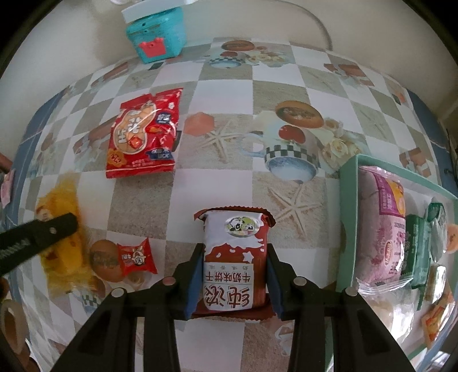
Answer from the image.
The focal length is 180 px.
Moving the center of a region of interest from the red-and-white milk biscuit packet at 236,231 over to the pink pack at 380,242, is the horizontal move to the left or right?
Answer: right
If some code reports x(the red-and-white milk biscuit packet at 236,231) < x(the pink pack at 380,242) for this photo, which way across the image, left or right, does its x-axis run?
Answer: right
